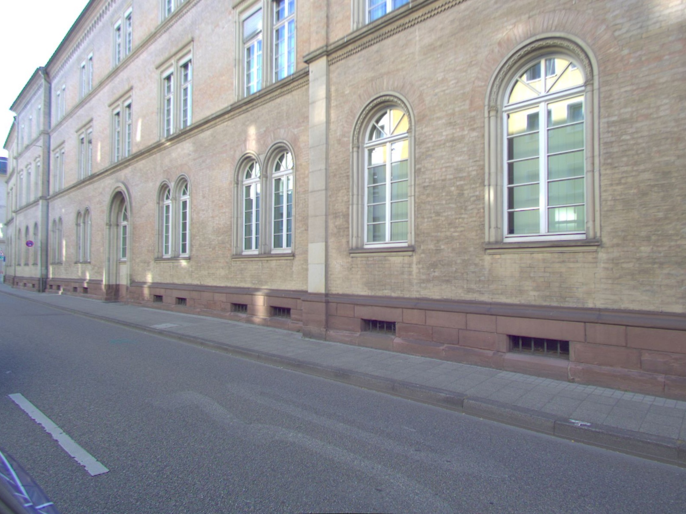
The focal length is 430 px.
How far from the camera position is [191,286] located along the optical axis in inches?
542

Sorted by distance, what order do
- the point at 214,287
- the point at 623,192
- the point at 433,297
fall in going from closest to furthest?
the point at 623,192
the point at 433,297
the point at 214,287

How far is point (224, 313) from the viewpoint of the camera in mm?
12112

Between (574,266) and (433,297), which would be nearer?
(574,266)

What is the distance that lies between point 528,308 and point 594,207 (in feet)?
5.18

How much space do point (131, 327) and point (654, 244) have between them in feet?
38.7

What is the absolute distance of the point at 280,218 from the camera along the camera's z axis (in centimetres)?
1148

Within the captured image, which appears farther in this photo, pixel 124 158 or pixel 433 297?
pixel 124 158

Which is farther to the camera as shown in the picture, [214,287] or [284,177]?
[214,287]

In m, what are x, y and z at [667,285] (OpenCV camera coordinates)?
(3.74, 0.32, 4.88)

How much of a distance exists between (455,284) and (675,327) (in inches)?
111

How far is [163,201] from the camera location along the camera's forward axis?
1594cm

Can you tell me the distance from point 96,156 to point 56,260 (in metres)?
9.91

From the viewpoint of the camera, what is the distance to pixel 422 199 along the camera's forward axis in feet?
23.8

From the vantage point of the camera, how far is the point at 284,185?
35.6 ft

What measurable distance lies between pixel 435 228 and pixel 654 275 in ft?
10.0

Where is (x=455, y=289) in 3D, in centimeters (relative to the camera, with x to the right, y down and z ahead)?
(180, 51, 681)

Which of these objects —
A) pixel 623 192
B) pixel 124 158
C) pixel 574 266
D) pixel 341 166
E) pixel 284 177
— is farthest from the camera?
pixel 124 158

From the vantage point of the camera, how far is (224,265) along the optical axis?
12.4 m

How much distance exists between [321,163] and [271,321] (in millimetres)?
4009

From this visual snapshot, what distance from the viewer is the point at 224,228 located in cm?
1241

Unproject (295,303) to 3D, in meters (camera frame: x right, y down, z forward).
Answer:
(-1.11, 1.06, 9.92)

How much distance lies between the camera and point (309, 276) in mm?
9756
